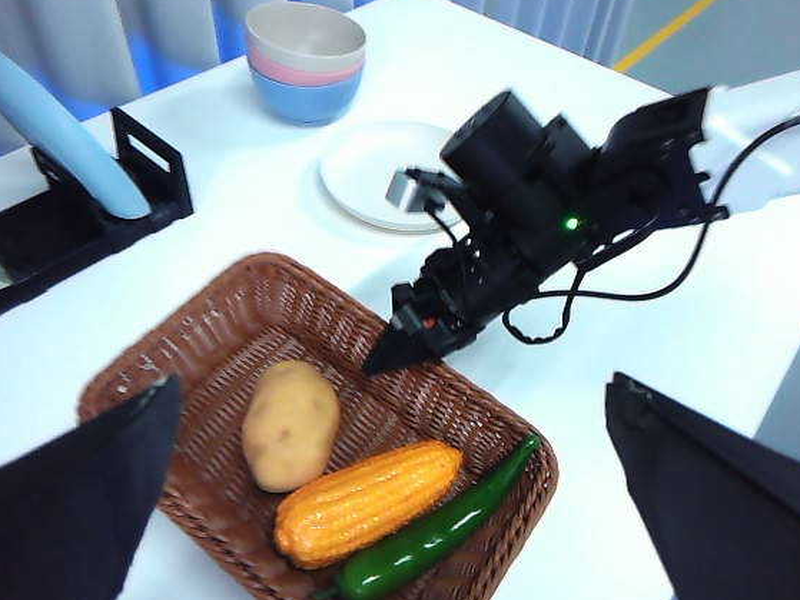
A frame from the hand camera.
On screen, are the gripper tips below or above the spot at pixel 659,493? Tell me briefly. In the image, the gripper tips are above the spot at pixel 659,493.
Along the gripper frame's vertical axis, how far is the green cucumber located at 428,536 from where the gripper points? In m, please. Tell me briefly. Go 0.250 meters down.
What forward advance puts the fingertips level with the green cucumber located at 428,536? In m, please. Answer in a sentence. Moving straight along its axis, the tool tip reaches the level of the green cucumber located at 428,536 after 0.230 meters.
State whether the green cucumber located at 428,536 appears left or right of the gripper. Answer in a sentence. The green cucumber located at 428,536 lies to the gripper's right.
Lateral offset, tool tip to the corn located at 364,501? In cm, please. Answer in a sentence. Seen from the wrist camera, the corn located at 364,501 is offset from the fingertips by 2.1 centimeters to the left.
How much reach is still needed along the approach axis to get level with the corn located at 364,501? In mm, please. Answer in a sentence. Measured along the approach axis, the fingertips are short of the corn located at 364,501 by 237 millimeters.
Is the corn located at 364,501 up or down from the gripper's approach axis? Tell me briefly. Move the gripper down.
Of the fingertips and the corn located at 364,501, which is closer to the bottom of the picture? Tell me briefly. The corn located at 364,501 is closer to the bottom edge than the fingertips.
